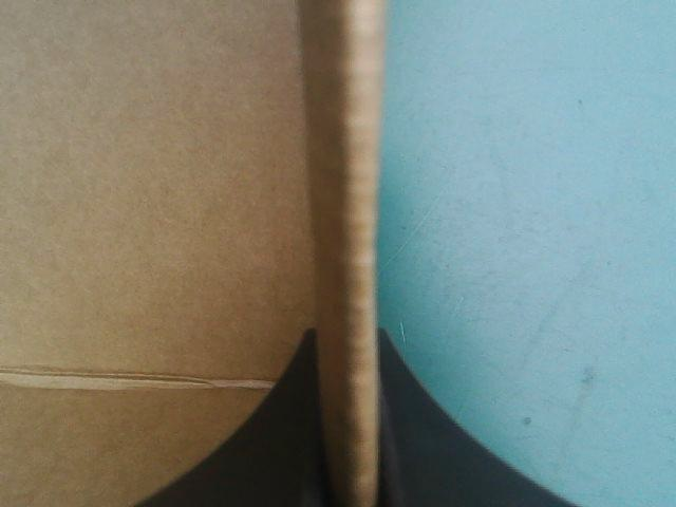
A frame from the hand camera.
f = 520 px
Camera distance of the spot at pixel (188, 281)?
18.9 centimeters
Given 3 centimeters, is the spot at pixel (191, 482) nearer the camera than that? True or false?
False
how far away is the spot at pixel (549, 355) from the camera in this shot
27.0 centimeters
